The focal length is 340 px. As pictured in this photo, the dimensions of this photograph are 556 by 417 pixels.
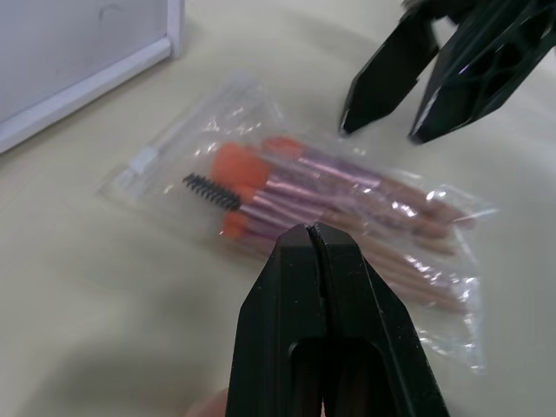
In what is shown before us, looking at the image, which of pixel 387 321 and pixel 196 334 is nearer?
pixel 387 321

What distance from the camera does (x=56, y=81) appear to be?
130 mm

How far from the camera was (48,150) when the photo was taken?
13.9 cm

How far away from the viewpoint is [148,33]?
165 mm

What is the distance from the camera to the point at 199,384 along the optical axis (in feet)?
0.32

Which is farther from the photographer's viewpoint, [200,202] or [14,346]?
[200,202]

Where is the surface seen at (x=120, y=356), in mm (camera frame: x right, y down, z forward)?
(-46, 44, 98)

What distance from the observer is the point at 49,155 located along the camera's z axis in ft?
0.45

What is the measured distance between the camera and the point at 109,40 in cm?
14.5

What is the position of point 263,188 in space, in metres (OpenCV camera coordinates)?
(-0.006, -0.008, 0.144)

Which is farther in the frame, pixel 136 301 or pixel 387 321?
pixel 136 301

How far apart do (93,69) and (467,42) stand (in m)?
0.14

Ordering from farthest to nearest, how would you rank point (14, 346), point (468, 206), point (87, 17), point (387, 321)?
point (468, 206)
point (87, 17)
point (14, 346)
point (387, 321)

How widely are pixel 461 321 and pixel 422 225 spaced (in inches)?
1.73

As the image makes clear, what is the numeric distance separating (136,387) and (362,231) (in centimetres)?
9.9

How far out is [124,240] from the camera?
122 millimetres

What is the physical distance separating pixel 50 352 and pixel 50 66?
0.329 feet

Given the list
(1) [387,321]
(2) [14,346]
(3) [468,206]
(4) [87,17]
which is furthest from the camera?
(3) [468,206]

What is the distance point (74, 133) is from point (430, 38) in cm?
17.0

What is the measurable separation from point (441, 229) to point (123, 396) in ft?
0.46

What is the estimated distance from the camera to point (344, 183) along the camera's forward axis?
15.9 cm

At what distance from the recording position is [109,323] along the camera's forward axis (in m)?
0.10

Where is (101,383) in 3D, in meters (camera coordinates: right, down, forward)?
(-0.049, 0.049, 0.093)
